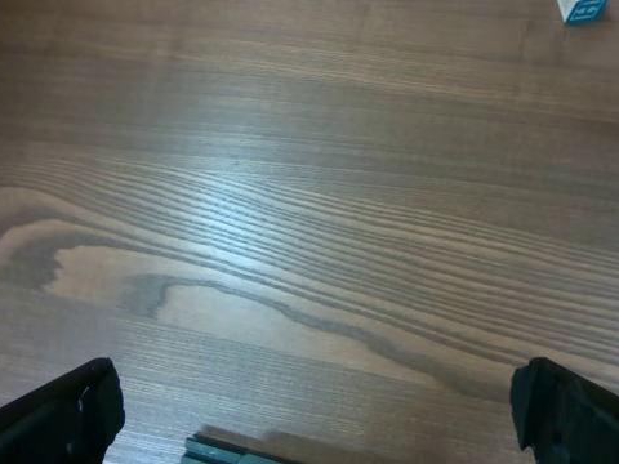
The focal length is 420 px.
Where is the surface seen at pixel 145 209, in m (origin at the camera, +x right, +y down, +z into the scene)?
(-0.166, -0.023, 0.428)

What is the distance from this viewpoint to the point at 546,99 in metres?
0.392

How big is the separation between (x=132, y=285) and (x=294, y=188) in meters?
0.183

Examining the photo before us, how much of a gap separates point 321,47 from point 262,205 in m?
0.185

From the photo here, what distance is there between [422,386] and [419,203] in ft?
0.528

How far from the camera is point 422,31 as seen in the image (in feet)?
1.416

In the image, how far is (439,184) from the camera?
0.387 metres

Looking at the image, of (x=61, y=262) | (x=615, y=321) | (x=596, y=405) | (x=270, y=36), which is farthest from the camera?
(x=270, y=36)

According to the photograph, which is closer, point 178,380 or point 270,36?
point 178,380

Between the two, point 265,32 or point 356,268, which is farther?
point 265,32

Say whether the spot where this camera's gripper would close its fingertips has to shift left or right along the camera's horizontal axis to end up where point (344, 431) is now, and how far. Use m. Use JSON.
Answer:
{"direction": "right", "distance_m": 0.027}

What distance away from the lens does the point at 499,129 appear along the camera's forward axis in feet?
1.285

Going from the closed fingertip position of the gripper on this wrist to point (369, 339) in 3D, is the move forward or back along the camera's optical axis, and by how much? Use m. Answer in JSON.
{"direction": "forward", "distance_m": 0.267}

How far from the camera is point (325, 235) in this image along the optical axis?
1.286ft

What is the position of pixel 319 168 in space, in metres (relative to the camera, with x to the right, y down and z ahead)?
(0.010, -0.062, 0.410)

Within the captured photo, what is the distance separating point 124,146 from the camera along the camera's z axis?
45.1 cm

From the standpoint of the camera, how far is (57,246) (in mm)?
433

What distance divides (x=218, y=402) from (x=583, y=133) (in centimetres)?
41.3

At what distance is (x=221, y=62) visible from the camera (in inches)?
18.10

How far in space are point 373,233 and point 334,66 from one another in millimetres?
185

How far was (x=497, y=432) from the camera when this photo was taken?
1.076 feet

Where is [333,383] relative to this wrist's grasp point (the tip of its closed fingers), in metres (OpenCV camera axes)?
(0.018, 0.096, 0.263)

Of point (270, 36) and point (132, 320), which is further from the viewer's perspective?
point (270, 36)

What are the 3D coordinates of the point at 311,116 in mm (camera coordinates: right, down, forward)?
(2, -117, 425)

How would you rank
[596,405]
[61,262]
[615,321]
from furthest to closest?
[61,262], [615,321], [596,405]

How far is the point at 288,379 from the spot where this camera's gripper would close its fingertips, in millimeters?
286

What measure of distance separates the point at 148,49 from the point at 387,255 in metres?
0.356
